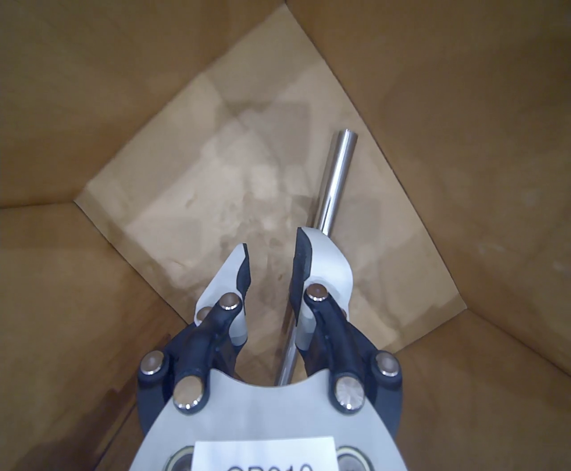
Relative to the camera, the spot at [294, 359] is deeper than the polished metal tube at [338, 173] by three centimetres.
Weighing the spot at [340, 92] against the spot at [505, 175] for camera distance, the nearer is the spot at [505, 175].
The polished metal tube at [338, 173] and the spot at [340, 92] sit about six centimetres from each other.
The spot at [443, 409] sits fifteen centimetres from the camera.
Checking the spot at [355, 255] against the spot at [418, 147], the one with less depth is the spot at [418, 147].
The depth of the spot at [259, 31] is fifteen centimetres.
